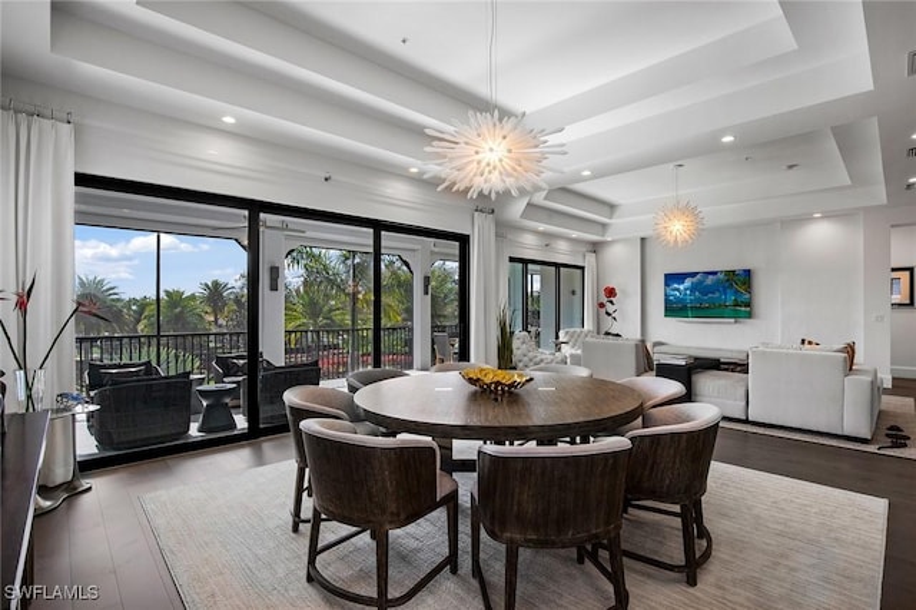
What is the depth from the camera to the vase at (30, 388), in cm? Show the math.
Opposite edges: (29, 369), (29, 412)
True size across the view ~ 27.4 cm
Apparent size = 412 - 369 = 43 px
Focal length ~ 450 px
Distance = focal length * true size / apparent size = 450 * 27.4 / 43 = 286.7 cm
